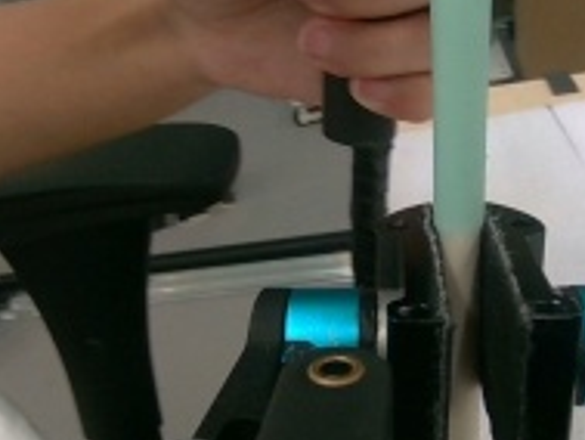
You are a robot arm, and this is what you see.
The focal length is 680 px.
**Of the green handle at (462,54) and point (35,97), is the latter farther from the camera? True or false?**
True

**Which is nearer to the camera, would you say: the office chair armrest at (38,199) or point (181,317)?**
The office chair armrest at (38,199)

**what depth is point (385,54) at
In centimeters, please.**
20.7cm

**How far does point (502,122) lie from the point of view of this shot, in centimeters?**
45.7cm

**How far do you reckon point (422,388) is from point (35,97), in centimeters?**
29.6cm

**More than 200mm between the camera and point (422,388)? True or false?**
False

